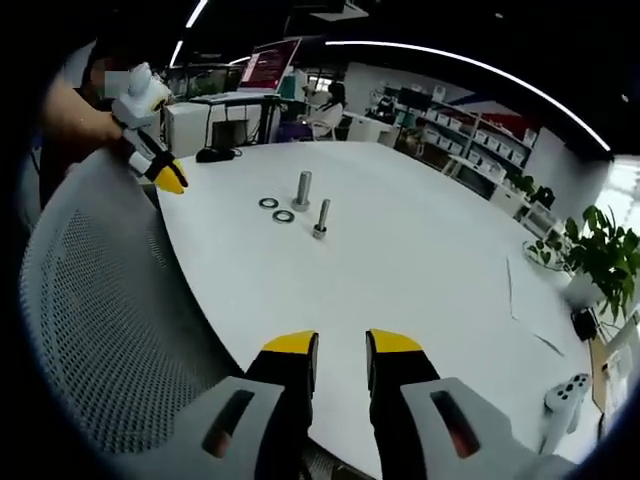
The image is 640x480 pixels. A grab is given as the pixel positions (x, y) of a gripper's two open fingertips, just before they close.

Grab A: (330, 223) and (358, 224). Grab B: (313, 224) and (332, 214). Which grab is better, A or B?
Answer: B

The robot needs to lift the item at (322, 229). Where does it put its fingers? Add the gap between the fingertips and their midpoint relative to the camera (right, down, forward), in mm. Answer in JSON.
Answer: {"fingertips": [[312, 224], [331, 214]], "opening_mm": 45, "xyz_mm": [-16, -27, 300]}

